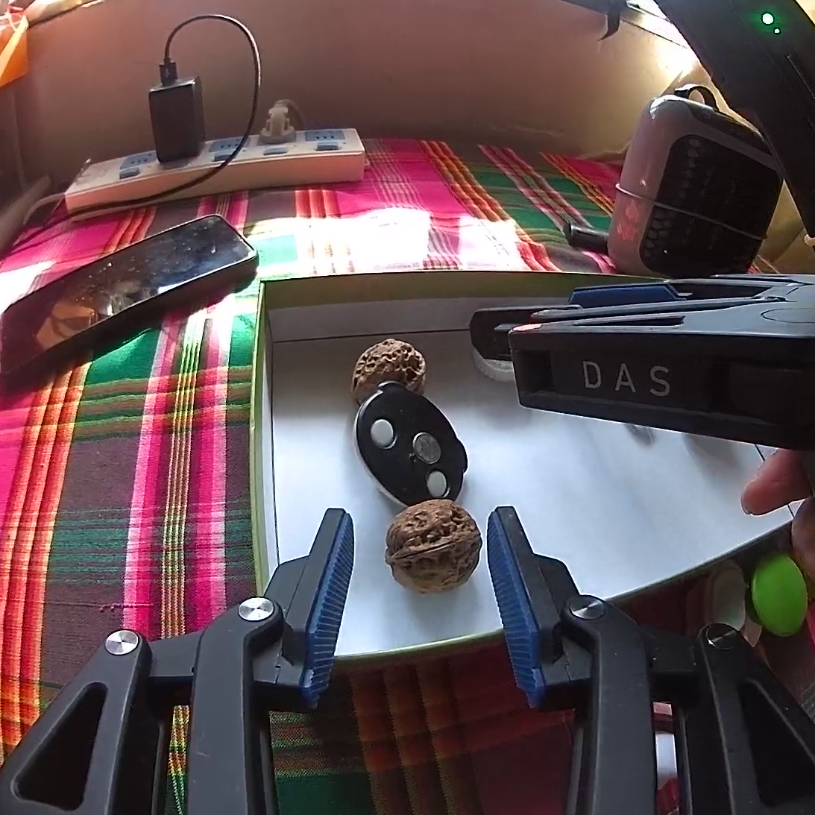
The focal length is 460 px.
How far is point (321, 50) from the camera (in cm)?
36.4
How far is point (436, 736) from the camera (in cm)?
10.9
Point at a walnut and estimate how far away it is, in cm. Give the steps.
Pixel: (434, 545)
Opposite edges: (433, 500), (433, 593)
Size in the image = 593 - 500 = 93 px
Actual size ≈ 2.7 cm
Depth = focal length · actual size / size in the image = 460 · 2.7 / 93 = 13.4 cm
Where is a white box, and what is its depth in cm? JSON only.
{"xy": [567, 532], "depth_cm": 15.7}
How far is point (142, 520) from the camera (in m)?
0.14
